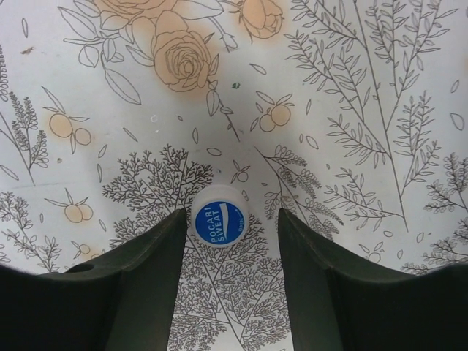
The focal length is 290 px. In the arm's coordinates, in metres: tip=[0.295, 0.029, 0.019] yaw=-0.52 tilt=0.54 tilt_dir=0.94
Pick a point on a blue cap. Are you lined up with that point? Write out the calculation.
Blue cap: pixel (219, 223)
Where the gripper would land: (231, 215)
Error right in the image ≈ -0.006 m
Error up in the image ≈ -0.001 m
Image right, in the arm's axes = (cos(yaw), sin(yaw)) = (cos(-0.52), sin(-0.52)) = (0.868, -0.497)
Image up, in the arm's axes = (-sin(yaw), cos(yaw)) = (0.497, 0.868)
Move = error right * image right + error up * image up = -0.006 * (0.868, -0.497) + (-0.001) * (0.497, 0.868) = (-0.006, 0.002) m
New position = tip + move = (0.295, 0.029) + (-0.006, 0.002) = (0.289, 0.031) m
Length of the move = sqrt((-0.006)^2 + 0.002^2) = 0.006 m
Lined up (within 0.02 m)? 0.006 < 0.02, so yes
